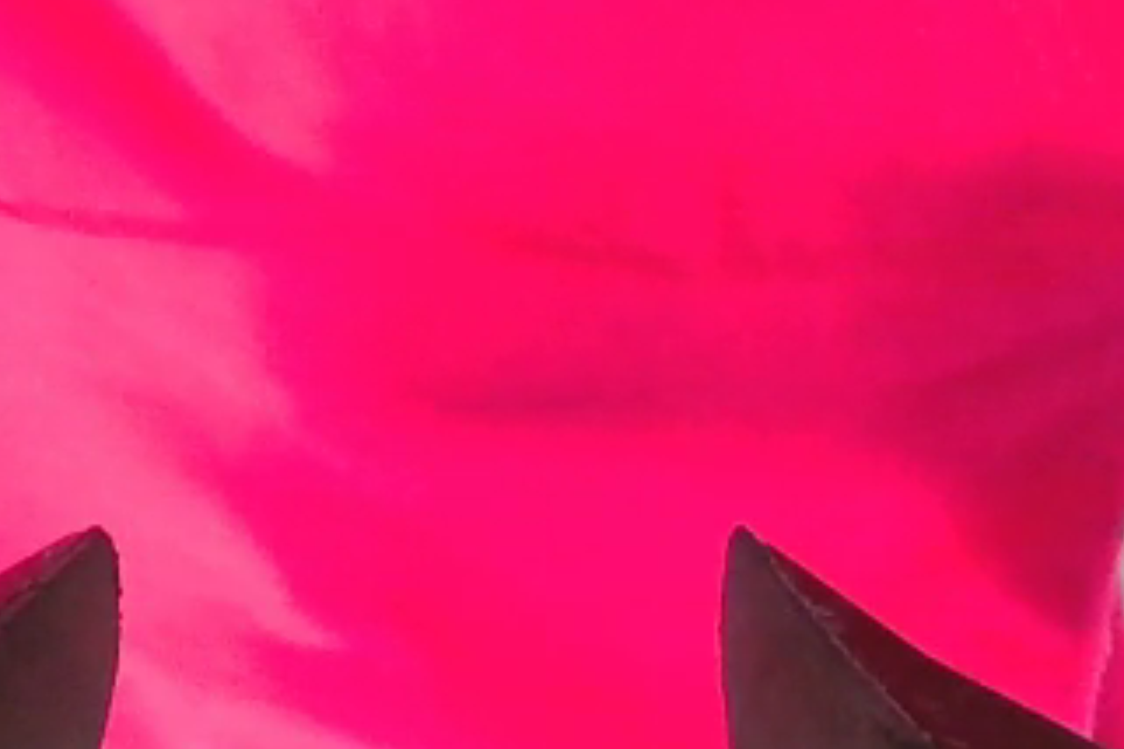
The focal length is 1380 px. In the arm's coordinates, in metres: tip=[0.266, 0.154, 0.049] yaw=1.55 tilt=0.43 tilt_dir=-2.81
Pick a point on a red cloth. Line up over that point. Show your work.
Red cloth: at (414, 92)
Where the gripper would land: (469, 409)
Offset right in the image ≈ -0.006 m
Offset up in the image ≈ 0.043 m
Image right, in the arm's axes = (cos(yaw), sin(yaw)) = (cos(1.55), sin(1.55)) = (0.021, 1.000)
Image up, in the arm's axes = (-sin(yaw), cos(yaw)) = (-1.000, 0.021)
Move = offset right · image right + offset up · image up = -0.006 · (0.021, 1.000) + 0.043 · (-1.000, 0.021) = (-0.043, -0.005) m
Target = tip + move = (0.266, 0.154) + (-0.043, -0.005) = (0.223, 0.149) m
Length of the move = √((-0.043)² + (-0.005)²) = 0.043 m
Lined up already (within 0.02 m)? 0.043 ≥ 0.02, so no
